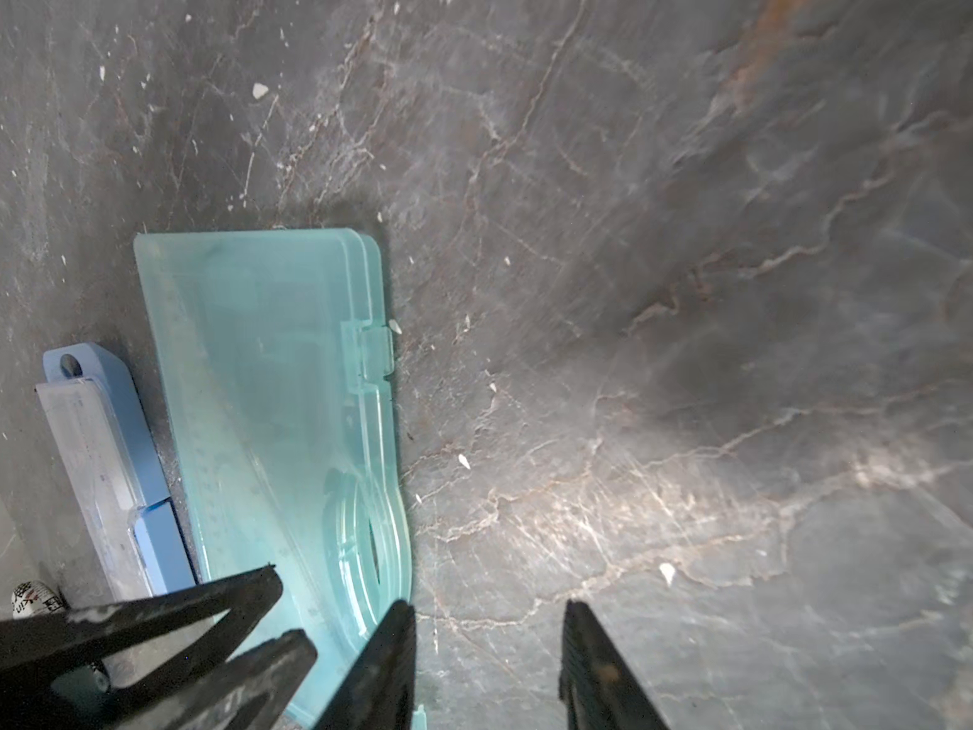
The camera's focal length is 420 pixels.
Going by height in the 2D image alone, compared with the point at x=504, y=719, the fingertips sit higher.
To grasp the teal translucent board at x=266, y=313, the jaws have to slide left.
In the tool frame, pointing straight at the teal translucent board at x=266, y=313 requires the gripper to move up.
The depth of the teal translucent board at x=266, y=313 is 19.9 cm.
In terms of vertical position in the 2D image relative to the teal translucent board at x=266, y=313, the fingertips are further down.
